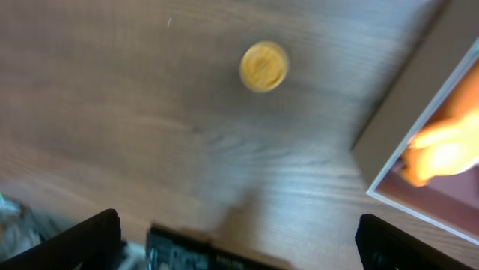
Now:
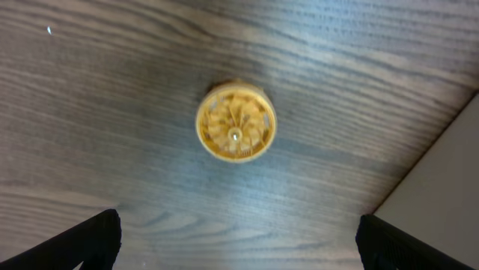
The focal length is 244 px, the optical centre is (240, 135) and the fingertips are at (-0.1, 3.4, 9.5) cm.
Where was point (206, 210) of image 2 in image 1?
[247, 133]
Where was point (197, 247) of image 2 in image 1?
[242, 162]
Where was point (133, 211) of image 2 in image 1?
[202, 134]
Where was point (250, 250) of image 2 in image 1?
[276, 166]
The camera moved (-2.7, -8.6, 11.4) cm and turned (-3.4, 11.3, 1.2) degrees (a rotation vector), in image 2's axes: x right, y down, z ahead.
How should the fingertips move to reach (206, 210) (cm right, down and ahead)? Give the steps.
In image 1: (247, 133)
Lens distortion: small
Corrected for the turn = (247, 133) rotated by (3.4, -11.3, -1.2) degrees = (198, 119)
Shift in y = 119 - 210 = -91 px
Pixels from centre = 119 - 135 = -16 px
Depth = (focal length * move down - pixels from centre * move ahead) / shift = (244 * (-8.6) - (-16) * 11.4) / (-91) = (-2098.4 - (-182.4)) / (-91) = -1916 / (-91) = 21.1 cm
Right of the camera = (x - centre x) * depth / focal length = (206 - 240) * 21.1 / 244 = -2.9 cm
Down from the camera = (y - centre y) * depth / focal length = (210 - 135) * 21.1 / 244 = 6.5 cm
Offset = (right, down, depth) - fingertips = (-2.9, 6.5, 21.1) - (-0.1, 3.4, 9.5) = (-2.8, 3.1, 11.6) cm
Between the fingers? no
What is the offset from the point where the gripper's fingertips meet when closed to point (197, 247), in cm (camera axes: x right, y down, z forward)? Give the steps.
In image 1: (242, 162)
Lens distortion: small
Corrected for the turn = (242, 162) rotated by (3.4, -11.3, -1.2) degrees = (194, 148)
Shift in y = 148 - 247 = -99 px
Pixels from centre = 148 - 135 = 13 px
Depth = (focal length * move down - pixels from centre * move ahead) / shift = (244 * (-8.6) - 13 * 11.4) / (-99) = (-2098.4 - 148.2) / (-99) = -2246.6 / (-99) = 22.7 cm
Right of the camera = (x - centre x) * depth / focal length = (197 - 240) * 22.7 / 244 = -4.0 cm
Down from the camera = (y - centre y) * depth / focal length = (247 - 135) * 22.7 / 244 = 10.4 cm
Offset = (right, down, depth) - fingertips = (-4.0, 10.4, 22.7) - (-0.1, 3.4, 9.5) = (-3.9, 7.0, 13.2) cm
Between the fingers? no
